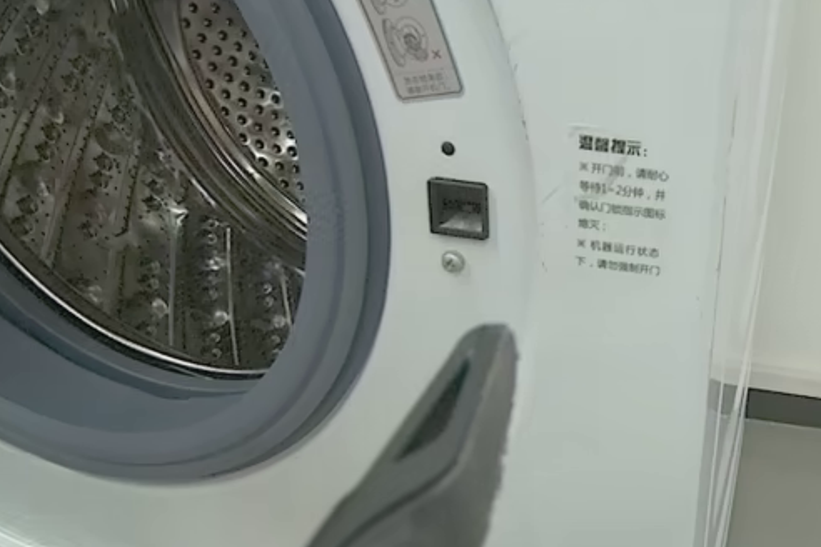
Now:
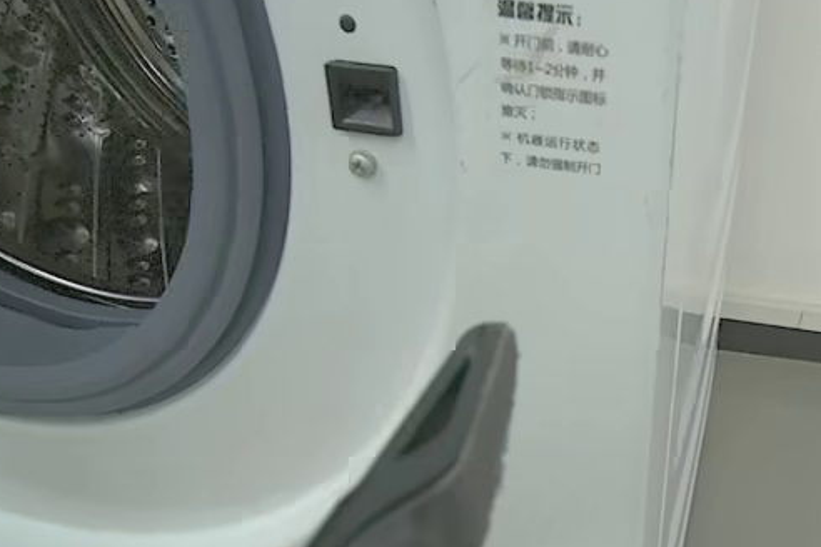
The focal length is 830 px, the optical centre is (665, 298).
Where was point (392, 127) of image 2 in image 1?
[481, 232]
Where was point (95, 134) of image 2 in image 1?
[173, 215]
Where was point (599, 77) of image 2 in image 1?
[661, 197]
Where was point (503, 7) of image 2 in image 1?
[583, 141]
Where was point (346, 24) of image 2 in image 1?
[446, 148]
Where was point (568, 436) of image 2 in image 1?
[623, 499]
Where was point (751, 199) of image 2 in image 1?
[777, 273]
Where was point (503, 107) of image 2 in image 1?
[579, 220]
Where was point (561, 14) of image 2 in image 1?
[631, 147]
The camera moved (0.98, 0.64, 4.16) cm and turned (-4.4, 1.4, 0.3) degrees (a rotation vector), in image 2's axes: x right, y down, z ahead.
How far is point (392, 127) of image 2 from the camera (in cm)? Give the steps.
Same point in image 1: (481, 232)
Lens distortion: small
Without the rotation = (481, 232) rotated by (4.4, -1.4, -0.3) degrees = (457, 168)
Disparity in x = 457 - 392 = 65 px
Pixels from centre = 457 - 665 = -208 px
Depth = (focal length · move right - pixels from centre · move ahead) / disparity = (830 · 0.98 - (-208) · 4.16) / 65 = (813.4 - (-865.28)) / 65 = 1678.68 / 65 = 25.8 cm
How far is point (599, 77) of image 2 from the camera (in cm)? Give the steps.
Same point in image 1: (661, 197)
Lens distortion: small
Without the rotation = (661, 197) rotated by (4.4, -1.4, -0.3) degrees = (640, 132)
Disparity in y = 132 - 77 = 55 px
Pixels from centre = 132 - 298 = -166 px
Depth = (focal length · move down - pixels from centre · move ahead) / disparity = (830 · 0.64 - (-166) · 4.16) / 55 = (531.2 - (-690.56)) / 55 = 1221.76 / 55 = 22.2 cm
